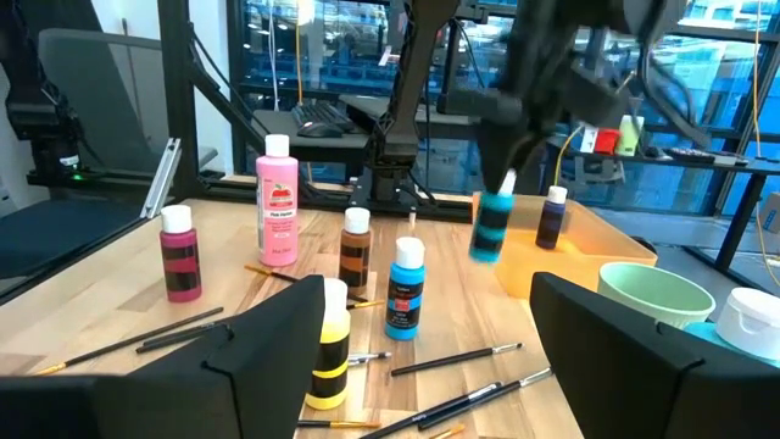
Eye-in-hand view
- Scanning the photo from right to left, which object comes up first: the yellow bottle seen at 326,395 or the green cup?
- the green cup
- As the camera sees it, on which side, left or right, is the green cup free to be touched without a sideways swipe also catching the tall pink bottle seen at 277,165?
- right
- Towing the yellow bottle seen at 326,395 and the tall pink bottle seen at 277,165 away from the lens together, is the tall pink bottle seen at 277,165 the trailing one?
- no
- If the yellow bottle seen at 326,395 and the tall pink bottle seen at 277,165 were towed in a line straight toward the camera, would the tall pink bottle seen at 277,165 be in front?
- no
